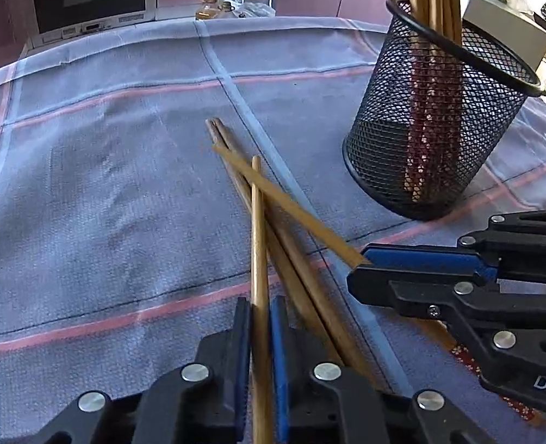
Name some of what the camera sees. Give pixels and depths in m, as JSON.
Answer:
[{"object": "slender bamboo chopstick", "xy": [259, 252], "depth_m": 0.139}]

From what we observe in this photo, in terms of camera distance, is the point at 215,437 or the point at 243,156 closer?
the point at 215,437

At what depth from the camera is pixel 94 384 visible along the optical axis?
0.100 meters

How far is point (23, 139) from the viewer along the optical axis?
162mm

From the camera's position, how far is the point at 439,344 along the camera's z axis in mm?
134

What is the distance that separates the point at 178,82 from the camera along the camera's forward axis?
0.705ft

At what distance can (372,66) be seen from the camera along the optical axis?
0.897ft

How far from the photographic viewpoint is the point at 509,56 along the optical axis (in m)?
0.140

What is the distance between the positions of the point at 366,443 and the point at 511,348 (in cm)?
5.0

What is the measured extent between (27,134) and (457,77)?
0.237m

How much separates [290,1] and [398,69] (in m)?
1.290

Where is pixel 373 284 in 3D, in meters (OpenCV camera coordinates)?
(0.041, 0.025, 0.129)

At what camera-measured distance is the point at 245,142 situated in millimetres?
190

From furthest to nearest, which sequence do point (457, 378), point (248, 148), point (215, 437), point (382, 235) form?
point (248, 148) → point (382, 235) → point (457, 378) → point (215, 437)

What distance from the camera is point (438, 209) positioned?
17.4cm

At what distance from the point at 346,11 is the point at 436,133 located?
3.162 feet

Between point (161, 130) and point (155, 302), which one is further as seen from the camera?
point (161, 130)

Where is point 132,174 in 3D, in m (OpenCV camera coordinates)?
(-0.072, -0.024, 0.161)
